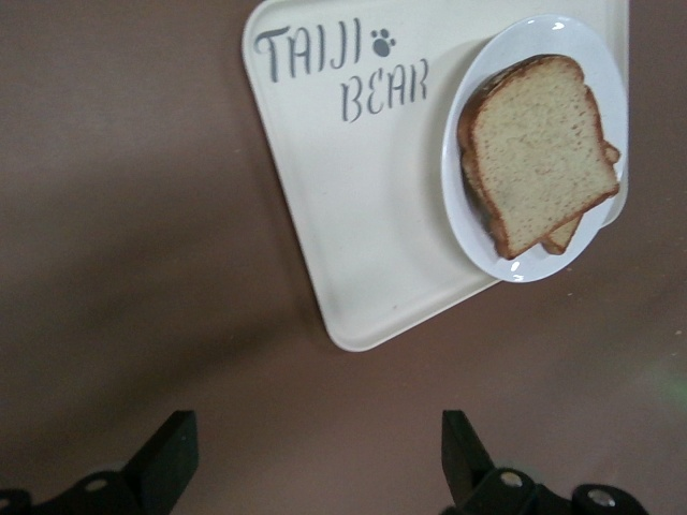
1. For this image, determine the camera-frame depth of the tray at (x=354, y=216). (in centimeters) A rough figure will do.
33 centimeters
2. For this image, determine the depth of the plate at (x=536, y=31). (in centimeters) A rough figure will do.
34 centimeters
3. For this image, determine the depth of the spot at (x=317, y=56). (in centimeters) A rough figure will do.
28 centimeters
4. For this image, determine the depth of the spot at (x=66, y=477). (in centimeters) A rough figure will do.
27 centimeters
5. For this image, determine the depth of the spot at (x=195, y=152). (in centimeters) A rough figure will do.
26 centimeters
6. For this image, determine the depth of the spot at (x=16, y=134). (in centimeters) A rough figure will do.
22 centimeters
